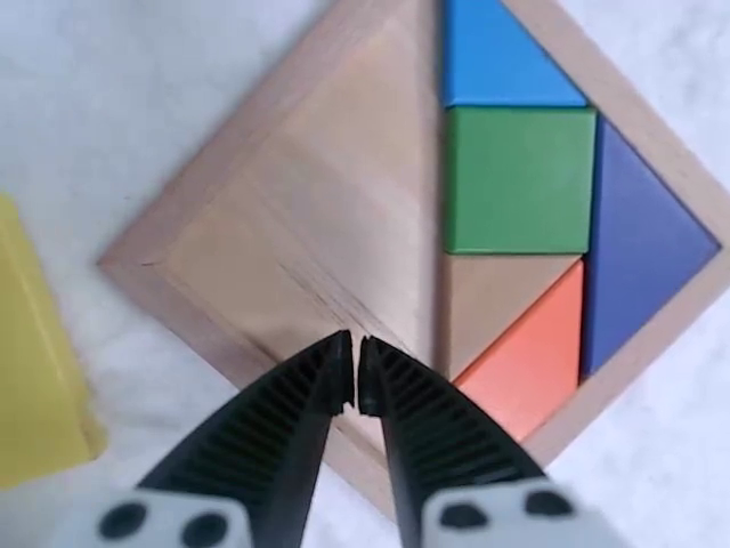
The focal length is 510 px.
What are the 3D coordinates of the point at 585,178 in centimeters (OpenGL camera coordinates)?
(5.1, 2.3, -12.6)

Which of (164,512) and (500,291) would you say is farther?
(500,291)

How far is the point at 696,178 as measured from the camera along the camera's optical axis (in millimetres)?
129

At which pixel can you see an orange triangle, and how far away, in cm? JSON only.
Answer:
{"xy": [519, 365], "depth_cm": 13.2}

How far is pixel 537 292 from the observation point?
13.0cm

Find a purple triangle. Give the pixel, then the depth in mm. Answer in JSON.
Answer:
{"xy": [645, 244], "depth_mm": 130}

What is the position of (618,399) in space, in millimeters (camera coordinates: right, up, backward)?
(67, -35, -145)

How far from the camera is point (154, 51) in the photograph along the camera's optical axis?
0.408 ft

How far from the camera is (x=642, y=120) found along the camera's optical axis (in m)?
0.127

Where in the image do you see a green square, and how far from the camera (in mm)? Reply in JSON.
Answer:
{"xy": [519, 176], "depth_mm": 125}

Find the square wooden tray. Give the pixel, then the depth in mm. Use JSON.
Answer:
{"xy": [310, 206], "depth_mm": 130}

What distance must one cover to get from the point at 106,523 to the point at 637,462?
0.449 ft

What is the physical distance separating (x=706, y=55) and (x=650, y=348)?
7.8cm

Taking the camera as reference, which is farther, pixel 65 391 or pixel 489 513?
pixel 65 391

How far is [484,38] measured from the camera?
12.2 centimetres

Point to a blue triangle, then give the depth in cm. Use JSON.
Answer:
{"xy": [496, 51], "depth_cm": 12.2}

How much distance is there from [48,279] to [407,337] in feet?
0.301

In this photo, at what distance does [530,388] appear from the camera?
13.3cm

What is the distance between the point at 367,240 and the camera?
132 mm

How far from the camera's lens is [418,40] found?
0.414 feet

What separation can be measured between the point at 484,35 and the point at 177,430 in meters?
0.126

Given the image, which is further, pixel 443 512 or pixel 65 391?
pixel 65 391
